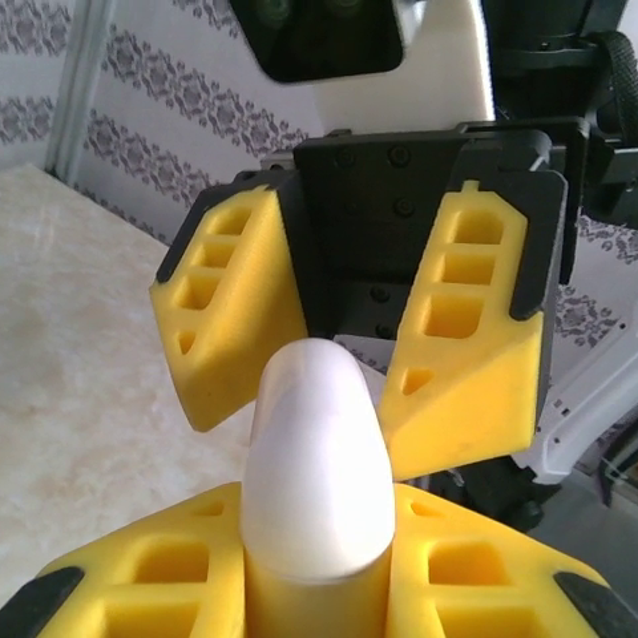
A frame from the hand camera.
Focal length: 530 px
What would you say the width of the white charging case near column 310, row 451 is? 20 mm wide.
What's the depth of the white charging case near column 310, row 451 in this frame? Looks like 69 mm.
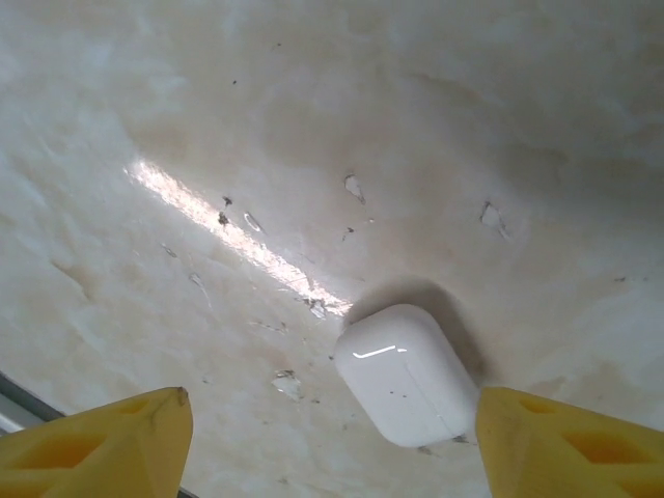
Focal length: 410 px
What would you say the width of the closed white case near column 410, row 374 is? 43 mm wide.
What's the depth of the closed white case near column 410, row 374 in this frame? Looks like 152 mm.
